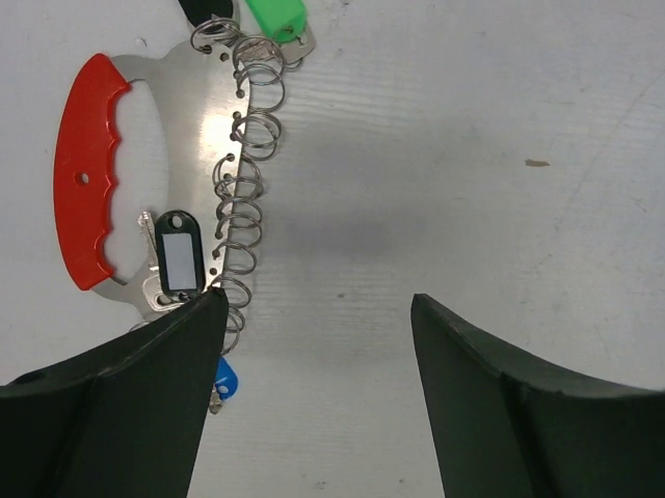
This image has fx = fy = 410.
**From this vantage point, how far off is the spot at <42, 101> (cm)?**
19.6 centimetres

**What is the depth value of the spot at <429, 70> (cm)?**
19.7 centimetres

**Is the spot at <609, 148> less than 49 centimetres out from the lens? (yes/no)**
Yes

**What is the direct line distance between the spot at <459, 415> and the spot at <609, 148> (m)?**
0.187 metres

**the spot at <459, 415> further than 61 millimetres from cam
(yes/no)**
Yes

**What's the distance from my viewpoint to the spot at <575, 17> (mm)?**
193 millimetres

